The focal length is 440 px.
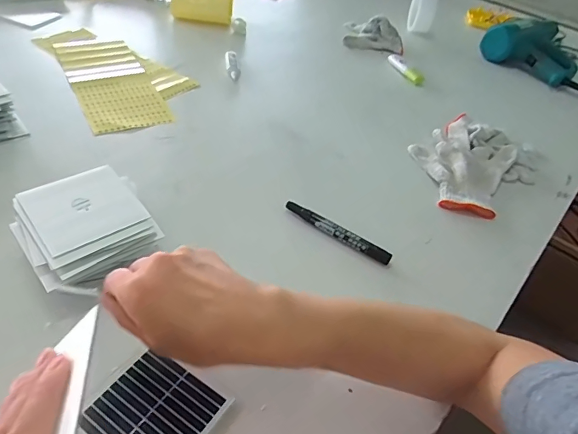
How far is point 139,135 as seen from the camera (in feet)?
1.97

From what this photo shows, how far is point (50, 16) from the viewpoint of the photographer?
843 mm

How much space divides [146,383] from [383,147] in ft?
1.49

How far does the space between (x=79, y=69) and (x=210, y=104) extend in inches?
8.88

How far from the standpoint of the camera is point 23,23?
0.81m

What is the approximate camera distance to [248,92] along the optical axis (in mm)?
761

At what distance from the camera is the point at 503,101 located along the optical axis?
0.92m

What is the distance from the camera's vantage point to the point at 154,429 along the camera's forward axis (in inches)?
12.66

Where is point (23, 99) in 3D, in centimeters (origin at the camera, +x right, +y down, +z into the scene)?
(-37.7, -16.7, 61.2)

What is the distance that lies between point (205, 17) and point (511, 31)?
0.66m

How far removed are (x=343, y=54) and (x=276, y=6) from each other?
11.92 inches

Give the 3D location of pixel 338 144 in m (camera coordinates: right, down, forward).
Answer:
(0.072, -0.106, 0.643)

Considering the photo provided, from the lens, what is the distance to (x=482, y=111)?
0.96 meters

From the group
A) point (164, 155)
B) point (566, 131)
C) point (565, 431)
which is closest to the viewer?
point (565, 431)

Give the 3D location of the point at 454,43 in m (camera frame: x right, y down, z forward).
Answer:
(0.383, -0.402, 1.015)

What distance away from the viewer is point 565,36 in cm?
117.4

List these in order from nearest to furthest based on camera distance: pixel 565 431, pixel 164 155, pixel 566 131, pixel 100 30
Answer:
pixel 565 431 < pixel 164 155 < pixel 566 131 < pixel 100 30

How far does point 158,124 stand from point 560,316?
4.411 feet

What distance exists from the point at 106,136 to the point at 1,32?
395 millimetres

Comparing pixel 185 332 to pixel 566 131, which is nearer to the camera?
pixel 185 332

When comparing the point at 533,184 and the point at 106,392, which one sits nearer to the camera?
the point at 106,392

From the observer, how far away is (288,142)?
65.9cm

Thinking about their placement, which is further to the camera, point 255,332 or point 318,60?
point 318,60
